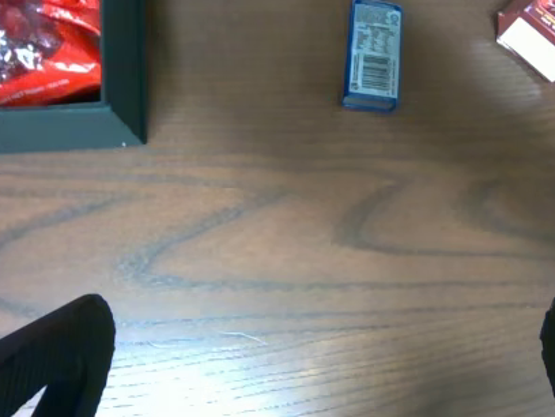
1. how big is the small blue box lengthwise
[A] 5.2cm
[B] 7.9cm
[B] 7.9cm
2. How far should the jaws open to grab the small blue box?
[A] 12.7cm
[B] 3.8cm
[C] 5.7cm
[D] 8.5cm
[B] 3.8cm
